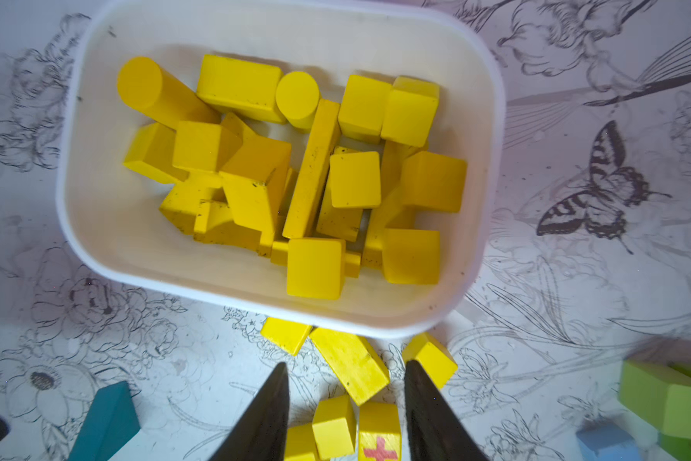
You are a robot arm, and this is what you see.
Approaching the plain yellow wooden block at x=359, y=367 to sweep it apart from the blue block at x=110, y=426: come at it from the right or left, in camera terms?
left
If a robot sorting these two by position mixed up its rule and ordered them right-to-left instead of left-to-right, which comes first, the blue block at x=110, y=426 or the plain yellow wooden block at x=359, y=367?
the plain yellow wooden block
